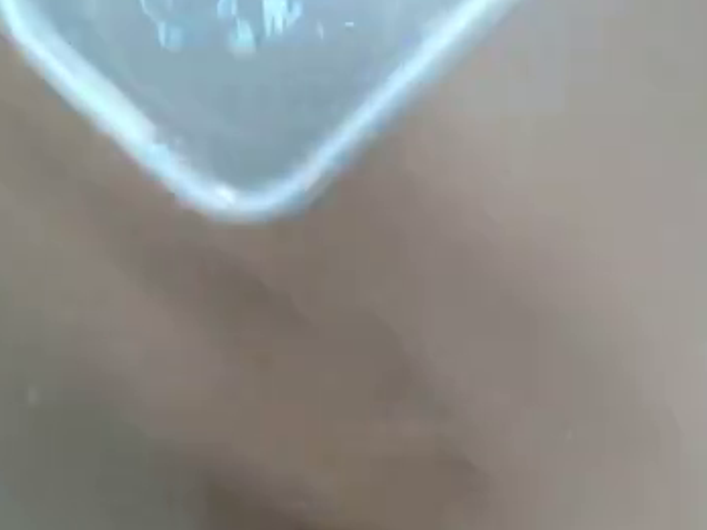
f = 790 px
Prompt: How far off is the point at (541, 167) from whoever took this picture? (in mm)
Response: roughly 247 millimeters

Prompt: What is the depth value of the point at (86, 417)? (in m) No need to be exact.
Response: roughly 0.28 meters

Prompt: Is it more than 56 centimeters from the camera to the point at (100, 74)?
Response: nope

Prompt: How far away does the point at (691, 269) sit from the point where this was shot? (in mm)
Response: roughly 255 millimeters

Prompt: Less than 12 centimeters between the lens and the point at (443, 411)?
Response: nope

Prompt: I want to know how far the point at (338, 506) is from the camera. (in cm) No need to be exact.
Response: roughly 29 centimeters

